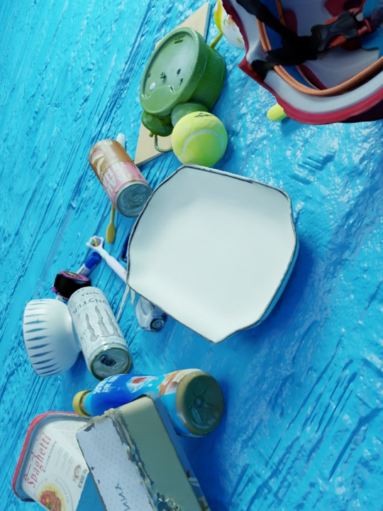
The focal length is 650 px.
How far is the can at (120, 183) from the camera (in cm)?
93.9
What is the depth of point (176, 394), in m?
0.67
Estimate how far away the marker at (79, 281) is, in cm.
105.3
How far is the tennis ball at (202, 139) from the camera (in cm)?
75.7
